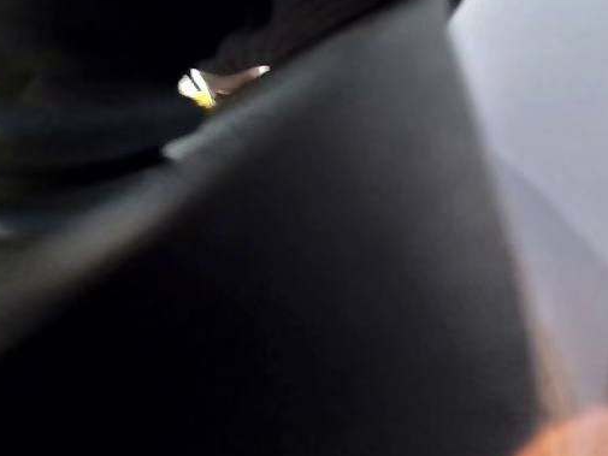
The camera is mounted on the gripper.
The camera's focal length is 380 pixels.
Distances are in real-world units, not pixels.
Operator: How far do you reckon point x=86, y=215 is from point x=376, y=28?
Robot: 6.5 cm
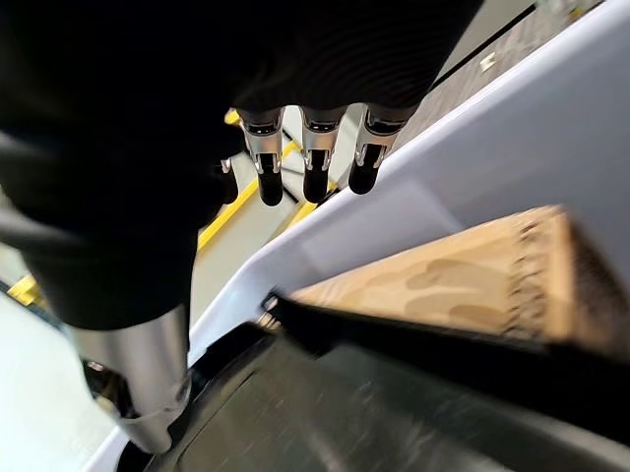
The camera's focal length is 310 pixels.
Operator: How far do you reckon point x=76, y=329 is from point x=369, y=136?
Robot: 12.5 cm
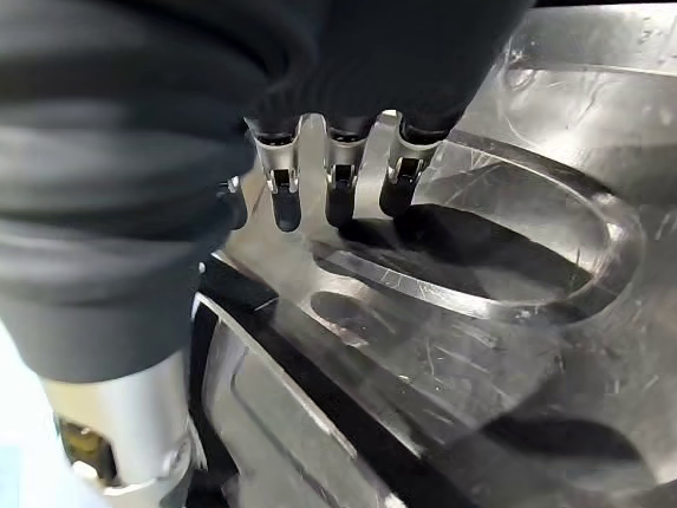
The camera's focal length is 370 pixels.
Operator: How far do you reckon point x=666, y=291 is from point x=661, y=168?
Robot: 4.7 cm
